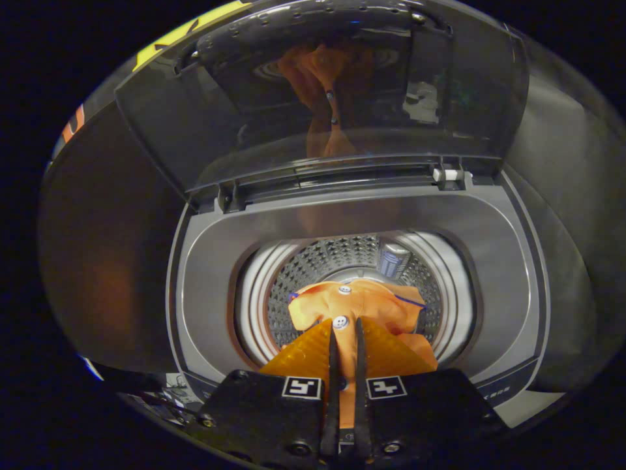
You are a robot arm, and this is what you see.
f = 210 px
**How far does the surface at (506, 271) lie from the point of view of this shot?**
4.9 inches

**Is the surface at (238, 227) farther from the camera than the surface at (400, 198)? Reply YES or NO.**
YES

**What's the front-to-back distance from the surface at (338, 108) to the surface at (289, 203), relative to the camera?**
2.6 inches

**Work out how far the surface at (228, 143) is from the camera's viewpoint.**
6.9 inches

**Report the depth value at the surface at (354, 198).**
7.5 inches

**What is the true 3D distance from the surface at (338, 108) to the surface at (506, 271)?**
8.7 inches

